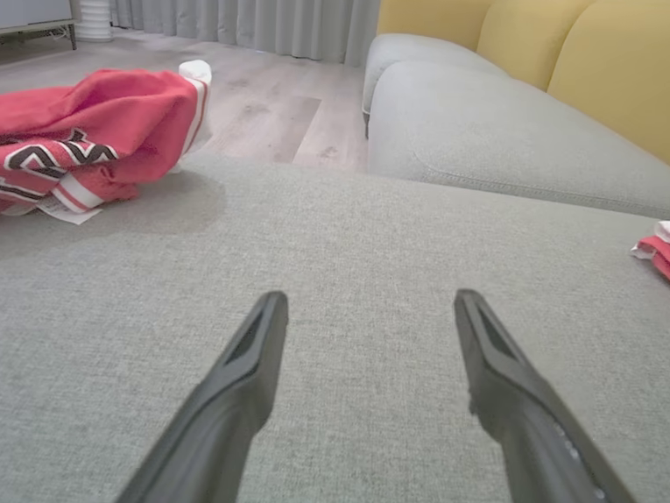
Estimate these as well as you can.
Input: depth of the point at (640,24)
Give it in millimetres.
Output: 1047mm.
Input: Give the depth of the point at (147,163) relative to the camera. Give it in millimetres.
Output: 311mm.
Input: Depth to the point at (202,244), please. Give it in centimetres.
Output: 28.5cm.
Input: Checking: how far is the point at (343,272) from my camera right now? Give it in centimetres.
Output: 27.1cm.
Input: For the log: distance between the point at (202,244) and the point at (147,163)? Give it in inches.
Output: 3.0in.
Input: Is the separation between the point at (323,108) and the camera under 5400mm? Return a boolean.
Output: True
